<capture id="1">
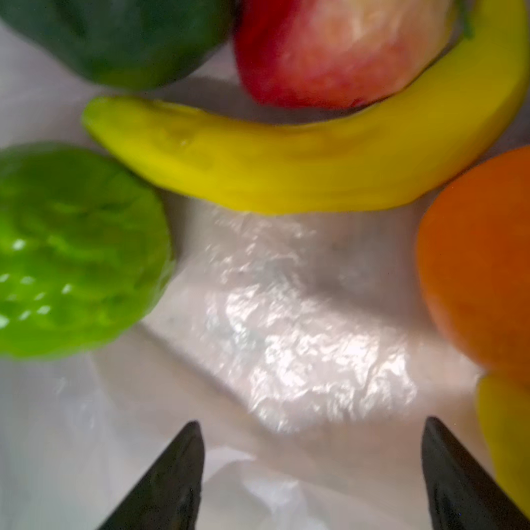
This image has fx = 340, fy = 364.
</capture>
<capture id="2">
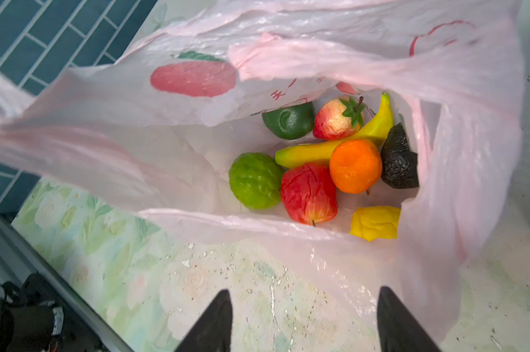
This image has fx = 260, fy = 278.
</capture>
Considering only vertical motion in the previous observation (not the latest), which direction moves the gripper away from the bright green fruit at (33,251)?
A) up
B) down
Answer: B
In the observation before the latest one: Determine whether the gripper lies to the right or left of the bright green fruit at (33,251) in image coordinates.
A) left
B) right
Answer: B
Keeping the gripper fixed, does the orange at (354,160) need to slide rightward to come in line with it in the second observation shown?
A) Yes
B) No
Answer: B
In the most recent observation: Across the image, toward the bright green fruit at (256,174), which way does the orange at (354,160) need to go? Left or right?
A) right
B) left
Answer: B
